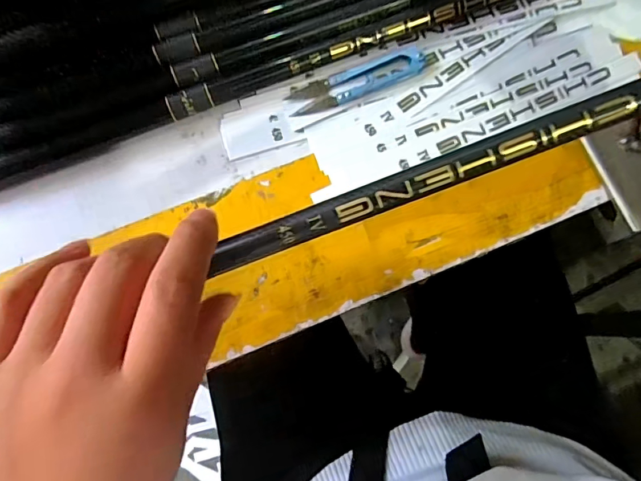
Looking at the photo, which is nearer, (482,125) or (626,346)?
(482,125)

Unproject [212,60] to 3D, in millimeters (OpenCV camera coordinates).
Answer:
(-76, -127, 314)

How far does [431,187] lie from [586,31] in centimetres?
22.5

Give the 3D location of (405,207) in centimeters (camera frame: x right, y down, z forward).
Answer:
(5.9, -2.3, 31.0)

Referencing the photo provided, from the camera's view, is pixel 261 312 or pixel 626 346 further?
pixel 626 346

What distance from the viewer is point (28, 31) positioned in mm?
340

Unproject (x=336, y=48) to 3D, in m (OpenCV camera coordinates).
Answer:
(0.011, -0.135, 0.316)

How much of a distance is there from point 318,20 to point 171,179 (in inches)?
6.23

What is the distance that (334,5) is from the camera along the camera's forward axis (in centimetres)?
32.9

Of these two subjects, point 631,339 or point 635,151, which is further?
point 631,339

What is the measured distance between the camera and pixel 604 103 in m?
0.20

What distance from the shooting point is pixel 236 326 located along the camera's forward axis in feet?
0.97

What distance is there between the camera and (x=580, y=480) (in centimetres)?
30.0

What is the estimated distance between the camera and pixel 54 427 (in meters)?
0.14

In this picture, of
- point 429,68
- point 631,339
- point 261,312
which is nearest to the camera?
point 261,312

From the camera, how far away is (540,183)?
313 mm

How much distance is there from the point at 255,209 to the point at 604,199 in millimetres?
240

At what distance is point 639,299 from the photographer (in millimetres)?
959

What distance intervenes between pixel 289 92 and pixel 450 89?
117mm

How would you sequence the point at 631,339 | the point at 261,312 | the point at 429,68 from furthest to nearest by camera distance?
the point at 631,339 > the point at 429,68 > the point at 261,312

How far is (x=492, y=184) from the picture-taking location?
312 mm

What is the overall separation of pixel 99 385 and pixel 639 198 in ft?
1.11
